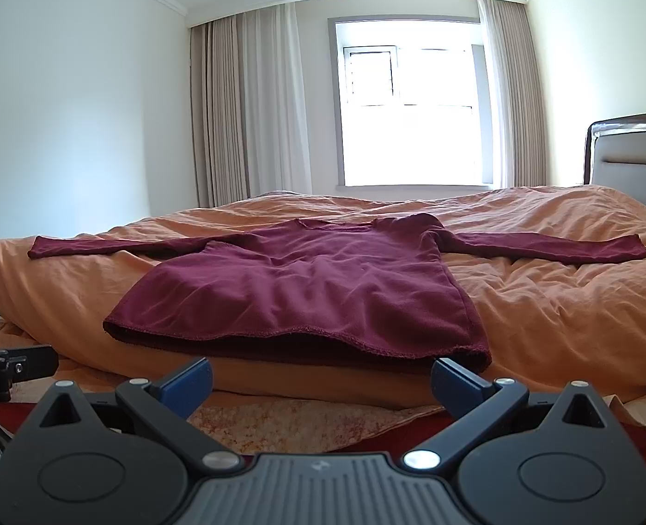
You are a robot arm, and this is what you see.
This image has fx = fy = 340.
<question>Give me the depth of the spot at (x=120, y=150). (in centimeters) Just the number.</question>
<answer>208.7</answer>
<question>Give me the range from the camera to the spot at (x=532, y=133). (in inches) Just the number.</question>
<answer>97.6</answer>
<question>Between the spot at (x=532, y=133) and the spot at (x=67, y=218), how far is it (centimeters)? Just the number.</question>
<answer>359.4</answer>
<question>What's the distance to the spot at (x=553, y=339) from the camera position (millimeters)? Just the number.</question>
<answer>270</answer>
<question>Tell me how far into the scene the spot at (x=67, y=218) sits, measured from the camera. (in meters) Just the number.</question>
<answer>1.638</answer>
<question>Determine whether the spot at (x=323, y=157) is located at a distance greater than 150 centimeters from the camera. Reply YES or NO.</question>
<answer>YES</answer>
